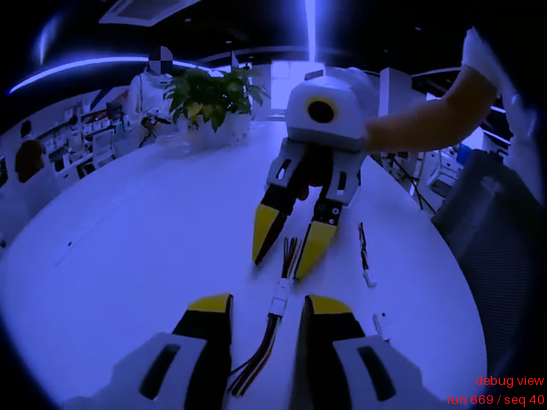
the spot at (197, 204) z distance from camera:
26 cm
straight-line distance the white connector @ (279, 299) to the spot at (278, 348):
4 cm
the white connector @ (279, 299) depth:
12 cm
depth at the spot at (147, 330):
9 cm
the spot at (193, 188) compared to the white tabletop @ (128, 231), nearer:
The white tabletop @ (128, 231)
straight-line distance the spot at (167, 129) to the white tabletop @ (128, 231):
105 cm
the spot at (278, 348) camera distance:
10 cm
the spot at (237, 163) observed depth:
42 cm
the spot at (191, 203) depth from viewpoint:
26 cm
